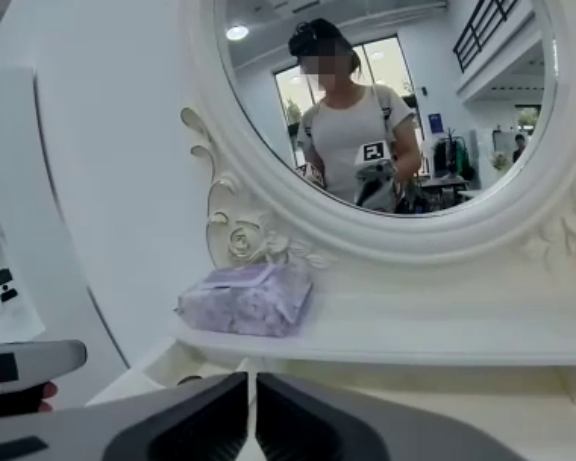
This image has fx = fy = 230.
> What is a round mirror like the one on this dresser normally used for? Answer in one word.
Reflection
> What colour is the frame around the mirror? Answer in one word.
White
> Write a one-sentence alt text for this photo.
A soft floral packet sits on a white vanity below an ornate mirror that reflects a person in a cap and T-shirt.
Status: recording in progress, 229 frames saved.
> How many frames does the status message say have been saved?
The status message says 229 frames have been saved.
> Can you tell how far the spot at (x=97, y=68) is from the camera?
42.0 cm
